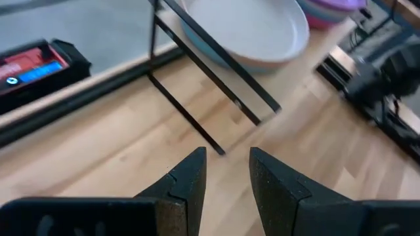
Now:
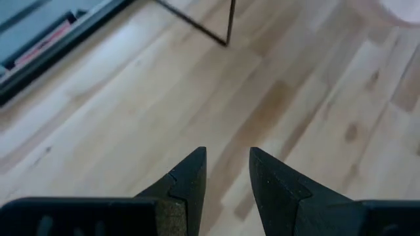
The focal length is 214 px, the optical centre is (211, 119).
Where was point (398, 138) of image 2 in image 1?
out of view
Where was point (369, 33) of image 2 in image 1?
[346, 161]
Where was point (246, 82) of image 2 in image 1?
[238, 201]
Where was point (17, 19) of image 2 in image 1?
out of view
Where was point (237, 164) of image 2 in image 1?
out of view
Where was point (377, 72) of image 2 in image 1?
hidden
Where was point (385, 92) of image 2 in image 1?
hidden
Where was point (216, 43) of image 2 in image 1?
[212, 149]
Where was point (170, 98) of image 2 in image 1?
hidden
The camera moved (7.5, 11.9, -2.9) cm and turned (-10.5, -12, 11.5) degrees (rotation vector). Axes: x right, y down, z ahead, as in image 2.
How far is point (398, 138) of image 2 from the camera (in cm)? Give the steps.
Same point in image 1: out of view, so can't triangulate
Depth ≈ 35.5 cm
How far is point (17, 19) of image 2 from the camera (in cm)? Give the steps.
Same point in image 1: out of view, so can't triangulate
Depth ≈ 143.8 cm
